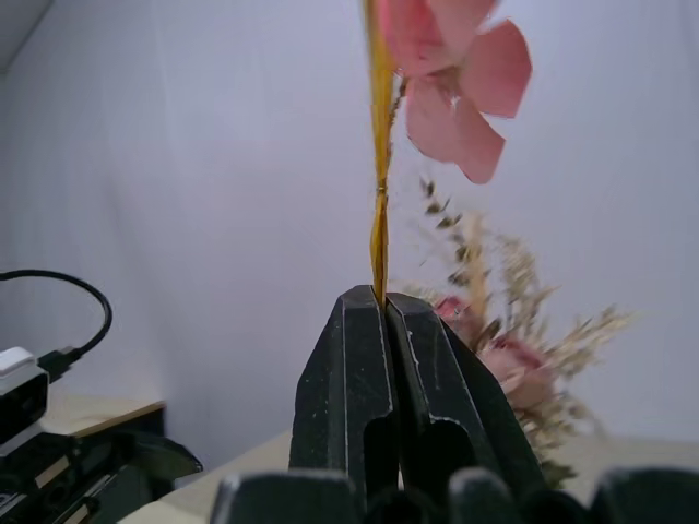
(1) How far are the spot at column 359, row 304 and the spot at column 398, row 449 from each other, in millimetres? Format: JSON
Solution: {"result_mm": 28}
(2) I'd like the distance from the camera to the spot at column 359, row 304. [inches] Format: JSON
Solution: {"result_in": 3}
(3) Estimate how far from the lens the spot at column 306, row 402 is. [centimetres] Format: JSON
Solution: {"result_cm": 6}
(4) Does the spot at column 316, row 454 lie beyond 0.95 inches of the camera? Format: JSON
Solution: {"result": true}
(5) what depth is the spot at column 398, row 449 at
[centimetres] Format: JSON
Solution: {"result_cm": 6}
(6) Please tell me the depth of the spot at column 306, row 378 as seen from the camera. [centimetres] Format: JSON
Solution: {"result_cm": 7}
